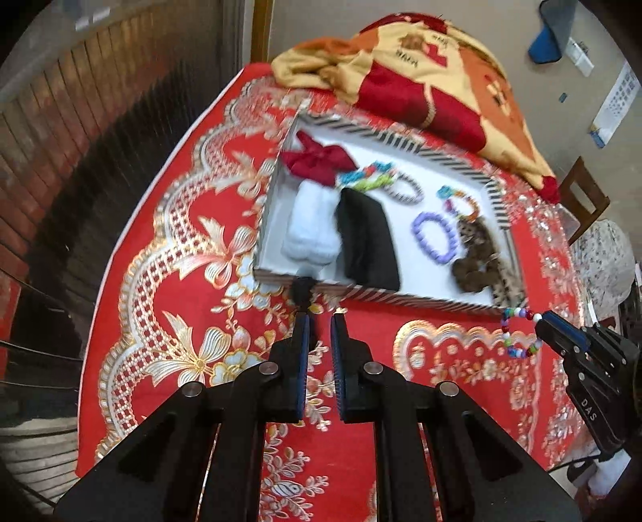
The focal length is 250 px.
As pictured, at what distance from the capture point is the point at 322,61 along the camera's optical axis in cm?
35.4

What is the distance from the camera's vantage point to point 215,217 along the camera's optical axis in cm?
23.8

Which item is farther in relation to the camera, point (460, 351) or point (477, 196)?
point (477, 196)

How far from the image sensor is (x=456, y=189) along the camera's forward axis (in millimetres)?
330

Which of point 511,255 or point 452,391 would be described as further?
point 511,255

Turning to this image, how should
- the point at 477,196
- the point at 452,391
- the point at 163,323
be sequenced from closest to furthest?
the point at 452,391
the point at 163,323
the point at 477,196

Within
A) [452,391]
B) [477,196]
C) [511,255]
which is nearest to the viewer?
[452,391]

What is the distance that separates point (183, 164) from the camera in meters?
0.26

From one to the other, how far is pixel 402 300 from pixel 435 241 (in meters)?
0.11

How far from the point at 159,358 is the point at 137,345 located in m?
0.03

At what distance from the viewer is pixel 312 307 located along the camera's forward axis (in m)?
0.22

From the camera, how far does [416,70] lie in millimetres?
362

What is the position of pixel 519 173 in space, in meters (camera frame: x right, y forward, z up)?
(0.491, 0.422, 0.218)

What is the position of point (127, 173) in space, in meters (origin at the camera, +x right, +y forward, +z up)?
(-0.310, 0.296, 0.146)

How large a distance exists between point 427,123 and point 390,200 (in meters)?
0.22

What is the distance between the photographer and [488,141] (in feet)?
1.21

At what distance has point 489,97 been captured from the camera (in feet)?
1.29

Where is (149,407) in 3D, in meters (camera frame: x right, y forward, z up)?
(-0.148, 0.153, -0.127)

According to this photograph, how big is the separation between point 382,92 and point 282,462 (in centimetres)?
52.4

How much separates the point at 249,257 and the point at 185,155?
0.17m

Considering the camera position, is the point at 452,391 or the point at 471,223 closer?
the point at 452,391

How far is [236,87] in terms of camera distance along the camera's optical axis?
0.35 m

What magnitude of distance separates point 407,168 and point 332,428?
0.33 meters
